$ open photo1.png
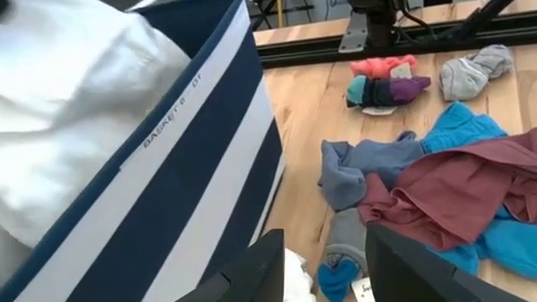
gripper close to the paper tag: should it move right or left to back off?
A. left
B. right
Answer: A. left
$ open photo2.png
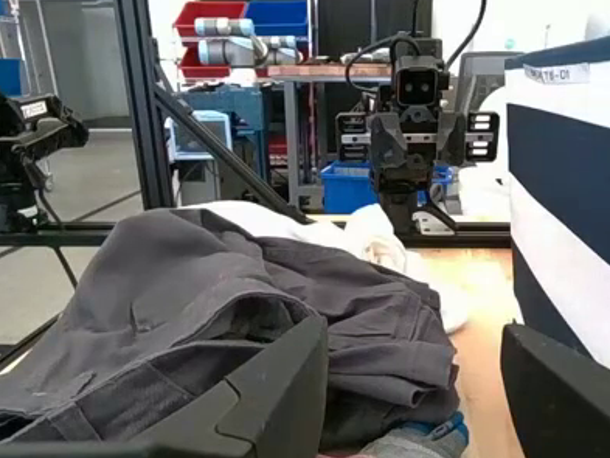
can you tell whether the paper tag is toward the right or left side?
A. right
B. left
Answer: A. right
